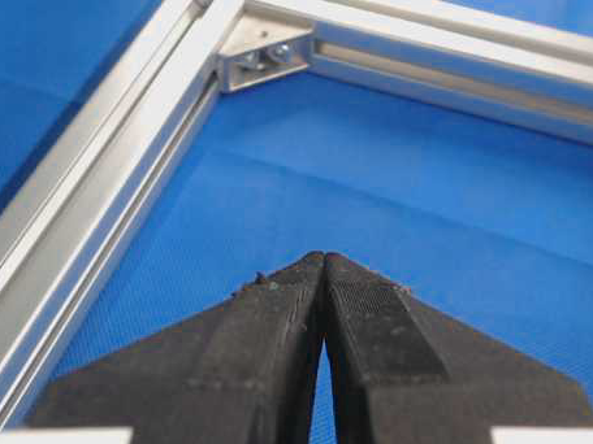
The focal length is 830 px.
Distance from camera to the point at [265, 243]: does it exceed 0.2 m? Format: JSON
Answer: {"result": true}
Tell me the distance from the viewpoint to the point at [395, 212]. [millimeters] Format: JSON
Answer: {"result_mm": 293}
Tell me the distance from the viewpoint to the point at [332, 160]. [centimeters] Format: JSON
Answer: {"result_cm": 30.8}
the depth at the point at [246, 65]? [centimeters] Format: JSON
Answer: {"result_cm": 32.1}
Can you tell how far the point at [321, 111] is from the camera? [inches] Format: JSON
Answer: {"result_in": 12.8}
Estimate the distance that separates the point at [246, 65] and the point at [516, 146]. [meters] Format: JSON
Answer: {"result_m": 0.109}
